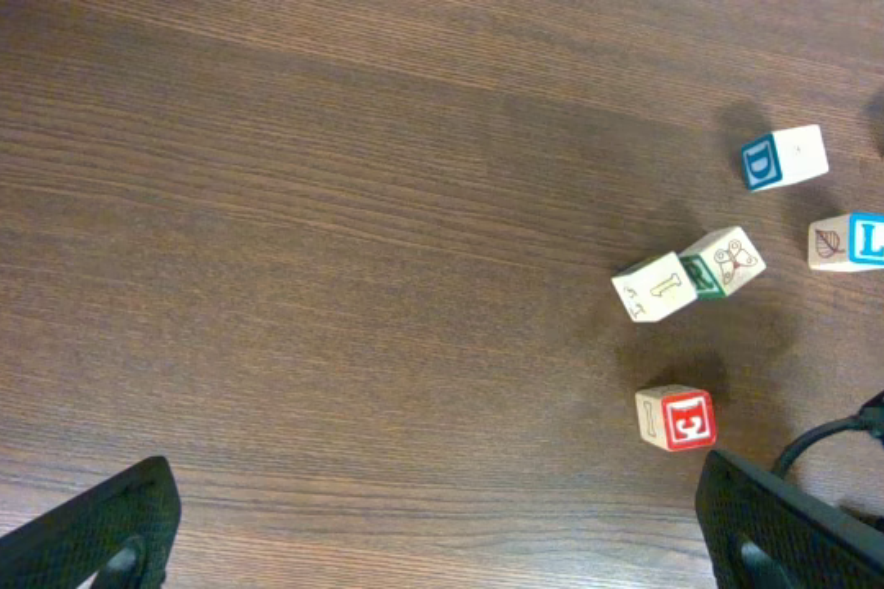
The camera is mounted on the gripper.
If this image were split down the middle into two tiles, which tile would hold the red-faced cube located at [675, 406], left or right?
Right
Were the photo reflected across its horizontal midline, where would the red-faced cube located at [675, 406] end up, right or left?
Right
